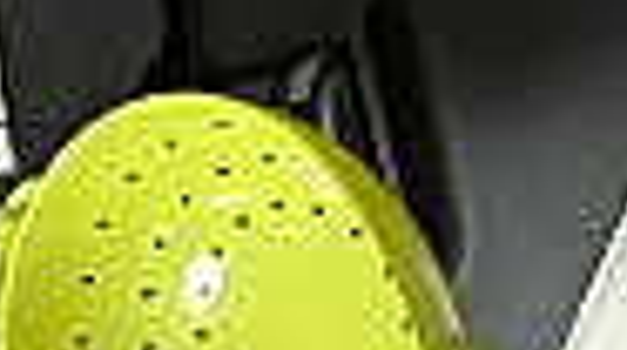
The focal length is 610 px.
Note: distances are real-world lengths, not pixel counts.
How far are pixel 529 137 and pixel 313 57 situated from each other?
0.148m

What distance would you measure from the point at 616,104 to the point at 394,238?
0.919ft

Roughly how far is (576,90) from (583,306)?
0.447ft

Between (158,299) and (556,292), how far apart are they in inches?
11.39

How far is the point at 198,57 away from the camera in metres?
0.542

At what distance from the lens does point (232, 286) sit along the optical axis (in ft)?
0.598

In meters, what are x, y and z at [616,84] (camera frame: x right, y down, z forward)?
(0.187, -0.056, 0.354)

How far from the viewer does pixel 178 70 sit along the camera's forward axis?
0.531 meters

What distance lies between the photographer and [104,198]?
0.174m

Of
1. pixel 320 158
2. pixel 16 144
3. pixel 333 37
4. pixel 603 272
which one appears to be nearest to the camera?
pixel 320 158

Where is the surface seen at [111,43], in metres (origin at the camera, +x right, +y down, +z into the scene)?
(-0.179, -0.119, 0.566)

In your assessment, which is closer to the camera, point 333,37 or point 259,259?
point 259,259

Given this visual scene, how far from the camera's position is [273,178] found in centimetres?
16.7

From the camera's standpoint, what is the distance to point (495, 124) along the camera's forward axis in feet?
1.277

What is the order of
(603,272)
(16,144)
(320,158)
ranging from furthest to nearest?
1. (16,144)
2. (603,272)
3. (320,158)

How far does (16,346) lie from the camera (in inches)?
6.94

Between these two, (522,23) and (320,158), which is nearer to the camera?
(320,158)

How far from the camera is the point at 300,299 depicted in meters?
0.170

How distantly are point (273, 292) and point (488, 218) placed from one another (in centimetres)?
25.7

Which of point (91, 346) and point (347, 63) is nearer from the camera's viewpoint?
point (91, 346)

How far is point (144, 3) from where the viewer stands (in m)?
0.541

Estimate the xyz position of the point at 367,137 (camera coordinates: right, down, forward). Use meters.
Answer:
(0.035, -0.024, 0.386)
